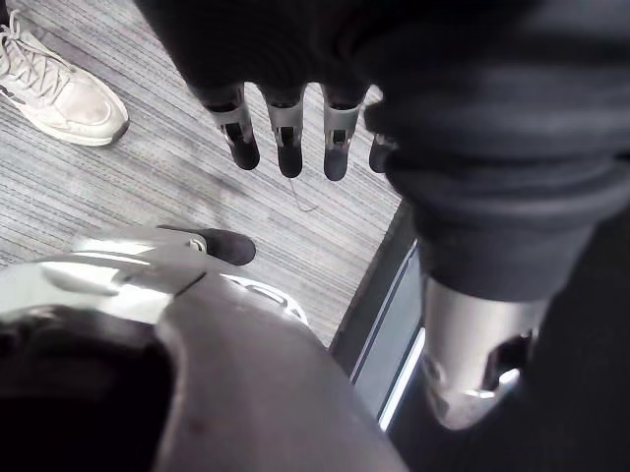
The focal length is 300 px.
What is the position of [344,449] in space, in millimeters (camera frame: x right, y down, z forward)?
(5, 53, 77)

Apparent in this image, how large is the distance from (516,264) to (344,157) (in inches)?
4.86

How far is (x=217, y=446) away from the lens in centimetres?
6.4

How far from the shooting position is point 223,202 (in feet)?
1.76

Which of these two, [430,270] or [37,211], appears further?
[37,211]

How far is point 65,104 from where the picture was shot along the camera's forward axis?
417 millimetres

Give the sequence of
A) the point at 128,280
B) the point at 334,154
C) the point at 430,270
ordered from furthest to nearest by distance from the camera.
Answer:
the point at 334,154 > the point at 128,280 > the point at 430,270

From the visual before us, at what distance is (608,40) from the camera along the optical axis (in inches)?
1.71

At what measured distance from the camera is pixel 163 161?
501mm

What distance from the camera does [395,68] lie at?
5.6cm

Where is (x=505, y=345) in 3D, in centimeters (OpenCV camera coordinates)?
(4.8, 2.7, 8.0)

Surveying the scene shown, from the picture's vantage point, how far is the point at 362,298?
626mm

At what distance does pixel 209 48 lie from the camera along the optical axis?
78mm

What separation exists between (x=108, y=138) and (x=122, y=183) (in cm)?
6.9

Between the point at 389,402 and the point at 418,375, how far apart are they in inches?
2.87

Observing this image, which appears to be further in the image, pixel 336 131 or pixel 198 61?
pixel 336 131

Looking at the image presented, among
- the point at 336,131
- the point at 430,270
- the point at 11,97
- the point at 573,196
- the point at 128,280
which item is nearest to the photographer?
the point at 573,196

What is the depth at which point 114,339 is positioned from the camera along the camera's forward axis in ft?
0.30

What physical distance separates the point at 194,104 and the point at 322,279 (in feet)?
1.29

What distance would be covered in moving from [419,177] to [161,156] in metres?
0.54

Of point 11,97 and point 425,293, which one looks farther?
point 11,97

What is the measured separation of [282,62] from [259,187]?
0.49 metres

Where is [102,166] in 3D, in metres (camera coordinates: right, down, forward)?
(-0.351, -0.123, 0.473)
